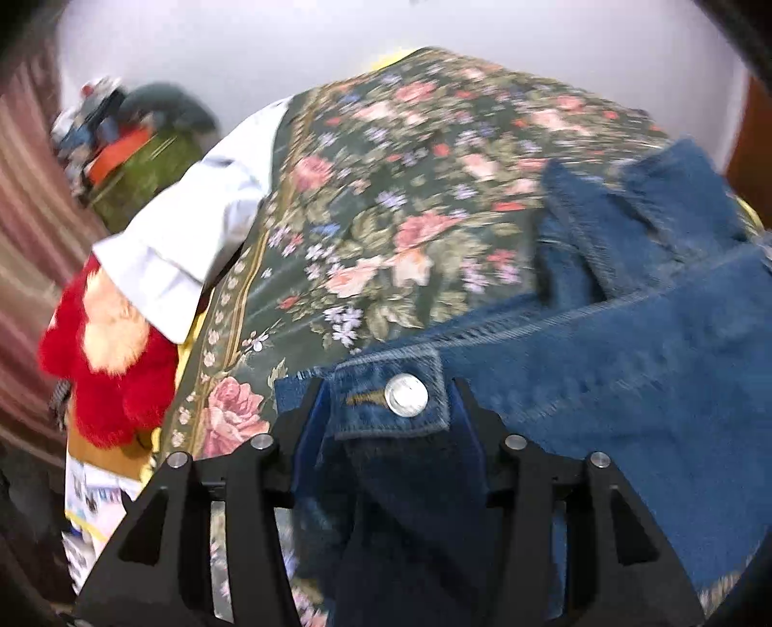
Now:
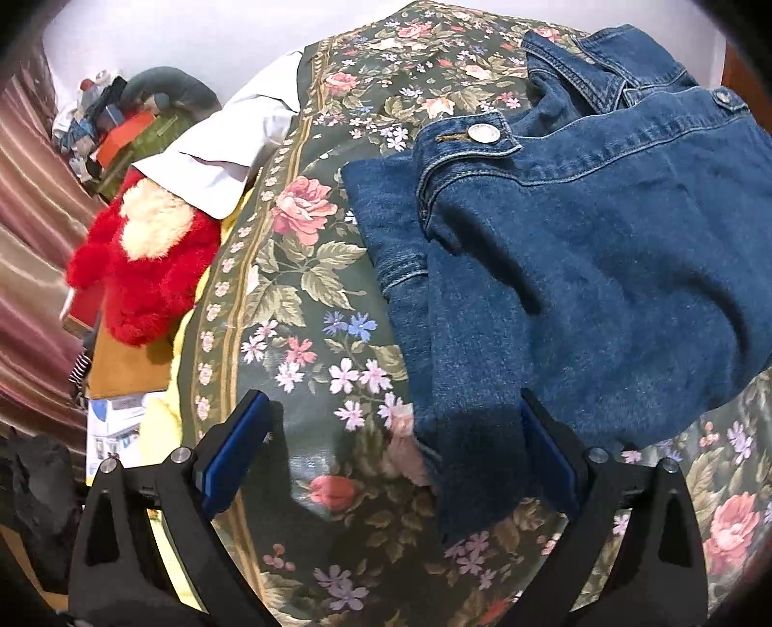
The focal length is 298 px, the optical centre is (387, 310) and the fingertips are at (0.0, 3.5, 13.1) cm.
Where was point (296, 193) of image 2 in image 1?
[225, 403]
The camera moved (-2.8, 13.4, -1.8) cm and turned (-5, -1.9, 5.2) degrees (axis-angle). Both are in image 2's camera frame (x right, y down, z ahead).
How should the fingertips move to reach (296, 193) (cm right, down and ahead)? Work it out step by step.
Same point in image 1: (225, 403)
Lens distortion: too large to triangulate
Estimated depth ~ 18.7 cm
Right of the camera ~ -6.3 cm
Down from the camera ~ -8.1 cm
Offset = (right, down, depth) - fingertips = (-6.3, -8.1, 18.7) - (0.0, 3.5, 13.1) = (-6.3, -11.6, 5.6) cm
Between the fingers? no
